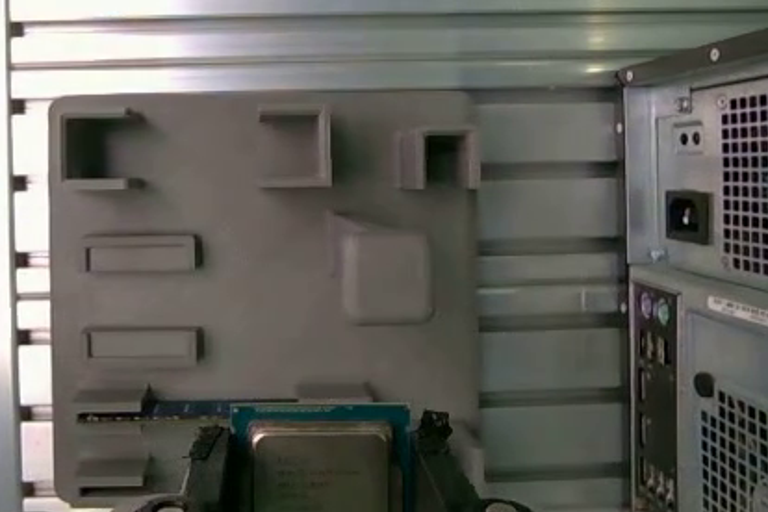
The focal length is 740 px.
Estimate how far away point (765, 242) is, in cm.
29.3
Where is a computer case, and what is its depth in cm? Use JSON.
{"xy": [761, 271], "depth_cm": 29.4}
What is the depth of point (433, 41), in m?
0.385
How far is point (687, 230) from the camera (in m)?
0.346
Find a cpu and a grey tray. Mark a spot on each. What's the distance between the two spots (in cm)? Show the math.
Cpu: at (323, 501), depth ≈ 14.0 cm
Grey tray: at (240, 197), depth ≈ 37.6 cm
Offset across the image ≈ 5.6 cm
Depth offset = 37.6 - 14.0 = 23.6 cm
Total distance = √(offset across the image² + depth offset²) = √(5.6² + 23.6²) = 24.3 cm
